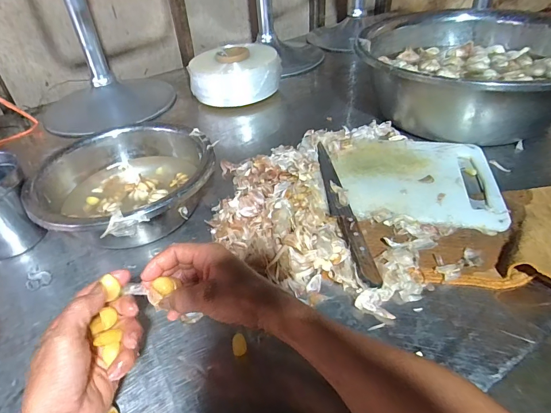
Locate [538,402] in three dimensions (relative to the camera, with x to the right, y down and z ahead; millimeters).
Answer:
(787, 590, 1108)

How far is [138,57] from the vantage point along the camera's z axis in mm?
1191

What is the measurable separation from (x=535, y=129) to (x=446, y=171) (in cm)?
20.5

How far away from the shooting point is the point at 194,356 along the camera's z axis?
16.19 inches

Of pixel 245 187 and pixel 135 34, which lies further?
pixel 135 34

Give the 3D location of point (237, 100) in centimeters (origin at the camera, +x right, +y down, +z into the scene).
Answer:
(-10.5, -28.5, 90.9)

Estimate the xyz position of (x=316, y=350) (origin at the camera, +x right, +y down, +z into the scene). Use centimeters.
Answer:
(3.7, 13.5, 33.2)

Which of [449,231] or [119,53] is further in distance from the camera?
[119,53]

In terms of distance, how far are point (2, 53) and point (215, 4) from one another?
71.1 centimetres

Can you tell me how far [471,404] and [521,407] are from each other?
3.546 feet

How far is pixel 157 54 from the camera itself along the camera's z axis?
1.220m

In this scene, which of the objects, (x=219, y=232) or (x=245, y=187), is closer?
(x=219, y=232)

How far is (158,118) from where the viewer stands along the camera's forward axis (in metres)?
0.894

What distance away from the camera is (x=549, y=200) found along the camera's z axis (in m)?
0.564

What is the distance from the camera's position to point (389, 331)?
42.5 centimetres

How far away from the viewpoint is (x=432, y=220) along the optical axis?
1.820 ft

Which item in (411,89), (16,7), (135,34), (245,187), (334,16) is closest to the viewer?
(245,187)

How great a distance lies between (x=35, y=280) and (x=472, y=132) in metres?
0.799

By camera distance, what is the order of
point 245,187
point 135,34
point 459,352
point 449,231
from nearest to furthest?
1. point 459,352
2. point 449,231
3. point 245,187
4. point 135,34

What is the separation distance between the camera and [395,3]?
1556 millimetres

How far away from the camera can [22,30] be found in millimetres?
983

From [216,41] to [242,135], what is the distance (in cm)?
70.8

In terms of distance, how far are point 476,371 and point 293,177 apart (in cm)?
37.3
